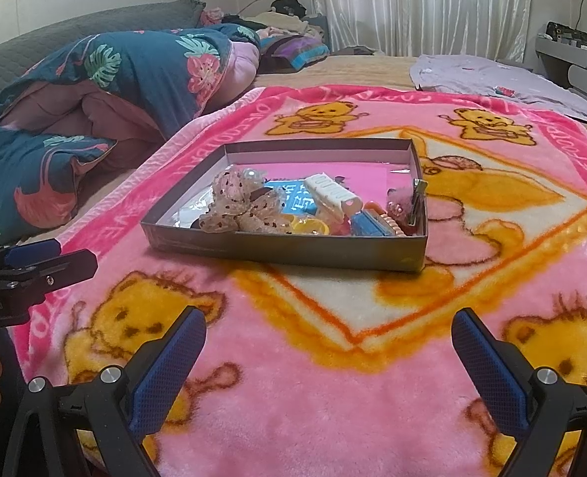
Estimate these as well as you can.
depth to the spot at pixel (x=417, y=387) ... 16.9 cm
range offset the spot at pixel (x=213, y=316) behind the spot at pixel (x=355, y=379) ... 6.0 cm
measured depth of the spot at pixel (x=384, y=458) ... 14.0 cm
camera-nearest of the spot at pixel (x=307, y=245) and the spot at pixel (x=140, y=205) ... The spot at pixel (x=307, y=245)
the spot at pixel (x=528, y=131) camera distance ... 46.5 cm
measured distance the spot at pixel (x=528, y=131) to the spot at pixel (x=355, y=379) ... 61.1 cm
